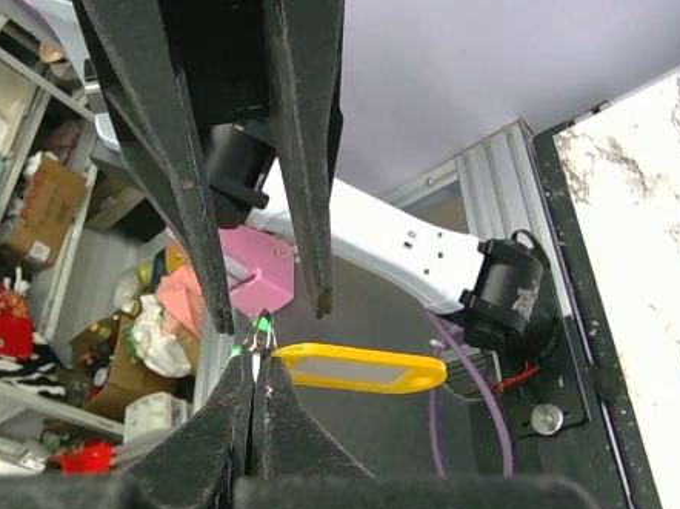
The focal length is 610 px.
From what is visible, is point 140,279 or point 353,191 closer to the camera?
point 353,191

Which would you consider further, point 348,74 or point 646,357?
point 348,74

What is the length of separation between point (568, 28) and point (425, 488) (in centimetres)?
73.5

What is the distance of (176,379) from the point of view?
2231 millimetres

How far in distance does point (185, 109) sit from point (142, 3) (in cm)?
2.5

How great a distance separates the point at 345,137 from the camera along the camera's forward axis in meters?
0.801

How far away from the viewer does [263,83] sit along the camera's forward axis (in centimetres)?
19.2

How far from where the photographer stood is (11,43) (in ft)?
7.939

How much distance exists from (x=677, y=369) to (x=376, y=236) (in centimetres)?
28.4

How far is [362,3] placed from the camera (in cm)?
65.1

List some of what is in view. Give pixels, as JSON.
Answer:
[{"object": "small metal keyring", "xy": [263, 334]}]

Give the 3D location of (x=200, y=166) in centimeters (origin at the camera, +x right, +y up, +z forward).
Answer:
(-3.4, 2.1, 14.7)

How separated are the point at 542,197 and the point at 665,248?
154mm

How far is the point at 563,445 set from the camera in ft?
1.836

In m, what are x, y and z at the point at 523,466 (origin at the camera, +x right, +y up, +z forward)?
(0.172, -0.200, 0.572)

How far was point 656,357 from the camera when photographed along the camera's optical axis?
0.550m

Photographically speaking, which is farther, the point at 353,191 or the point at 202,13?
the point at 353,191

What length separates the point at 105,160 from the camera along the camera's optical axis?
1.464 feet
